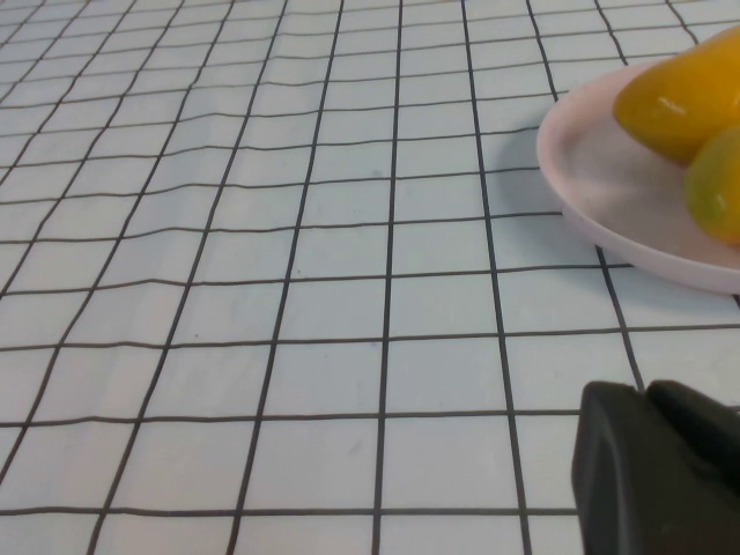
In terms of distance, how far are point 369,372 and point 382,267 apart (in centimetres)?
6.6

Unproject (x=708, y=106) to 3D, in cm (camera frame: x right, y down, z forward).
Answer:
(15.6, -8.2, 32.1)

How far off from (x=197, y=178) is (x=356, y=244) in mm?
122

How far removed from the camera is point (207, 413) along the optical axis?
0.283 meters

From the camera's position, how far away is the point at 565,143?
0.375m

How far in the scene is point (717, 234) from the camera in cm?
28.8

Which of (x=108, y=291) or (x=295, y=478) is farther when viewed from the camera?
(x=108, y=291)

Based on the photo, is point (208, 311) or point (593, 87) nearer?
point (208, 311)

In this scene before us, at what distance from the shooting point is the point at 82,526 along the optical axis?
0.253m

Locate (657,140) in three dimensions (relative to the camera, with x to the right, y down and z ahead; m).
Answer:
(0.140, -0.071, 0.339)

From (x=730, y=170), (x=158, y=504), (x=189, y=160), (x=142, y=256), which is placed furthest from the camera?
(x=189, y=160)

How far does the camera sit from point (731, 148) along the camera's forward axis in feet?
0.933

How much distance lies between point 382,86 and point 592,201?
187mm

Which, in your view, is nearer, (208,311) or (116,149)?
(208,311)

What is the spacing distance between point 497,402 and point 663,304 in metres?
0.087

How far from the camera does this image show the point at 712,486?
0.257 feet

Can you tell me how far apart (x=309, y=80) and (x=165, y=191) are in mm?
146

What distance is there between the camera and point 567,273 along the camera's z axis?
317 millimetres

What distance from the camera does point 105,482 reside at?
0.870 ft

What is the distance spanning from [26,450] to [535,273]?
22.8cm

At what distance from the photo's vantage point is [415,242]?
1.140 feet

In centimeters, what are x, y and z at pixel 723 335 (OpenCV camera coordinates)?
(14.2, 1.9, 28.0)

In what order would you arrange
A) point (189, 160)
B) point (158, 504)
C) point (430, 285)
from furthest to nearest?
1. point (189, 160)
2. point (430, 285)
3. point (158, 504)
